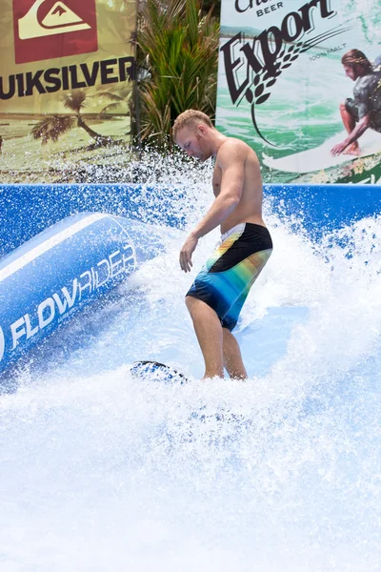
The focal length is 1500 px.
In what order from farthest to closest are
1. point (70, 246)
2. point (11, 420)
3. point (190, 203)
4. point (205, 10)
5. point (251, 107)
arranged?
1. point (205, 10)
2. point (251, 107)
3. point (190, 203)
4. point (70, 246)
5. point (11, 420)

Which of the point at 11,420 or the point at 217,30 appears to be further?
the point at 217,30

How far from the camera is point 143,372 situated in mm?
5703

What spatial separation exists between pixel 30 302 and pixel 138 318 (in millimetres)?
1733

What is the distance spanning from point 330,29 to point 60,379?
10.0 meters

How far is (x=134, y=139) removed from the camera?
717 inches

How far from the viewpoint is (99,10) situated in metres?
18.2

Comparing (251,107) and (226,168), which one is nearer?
(226,168)

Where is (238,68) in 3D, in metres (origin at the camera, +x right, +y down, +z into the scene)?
(0.54, -2.46, 16.98)

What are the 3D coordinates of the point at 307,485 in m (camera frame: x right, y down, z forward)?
(0.34, 0.58, 4.37)

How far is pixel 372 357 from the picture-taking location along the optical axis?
6930 mm

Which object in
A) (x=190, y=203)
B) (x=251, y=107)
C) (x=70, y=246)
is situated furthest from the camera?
(x=251, y=107)

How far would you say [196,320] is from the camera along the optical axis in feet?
19.4

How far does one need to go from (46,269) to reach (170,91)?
10.4 metres

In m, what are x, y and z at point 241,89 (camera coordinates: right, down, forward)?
(0.58, -2.22, 16.97)

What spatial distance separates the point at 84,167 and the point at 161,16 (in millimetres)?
2055

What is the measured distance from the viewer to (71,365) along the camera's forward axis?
7.70 m

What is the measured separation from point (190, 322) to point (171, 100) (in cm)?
981

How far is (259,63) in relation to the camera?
664 inches

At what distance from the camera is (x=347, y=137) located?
16234 millimetres

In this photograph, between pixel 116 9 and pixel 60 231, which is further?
pixel 116 9

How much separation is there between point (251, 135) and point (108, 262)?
759cm

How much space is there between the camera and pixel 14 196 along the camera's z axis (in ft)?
41.7
